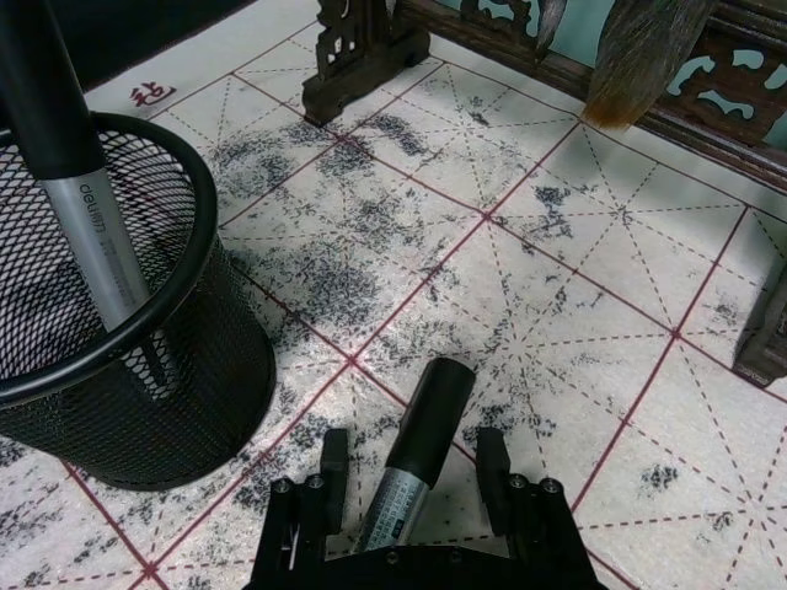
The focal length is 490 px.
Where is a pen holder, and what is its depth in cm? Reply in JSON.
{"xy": [149, 405], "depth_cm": 12.6}
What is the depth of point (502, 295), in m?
0.215
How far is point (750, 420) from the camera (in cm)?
18.5
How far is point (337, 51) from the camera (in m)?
0.269
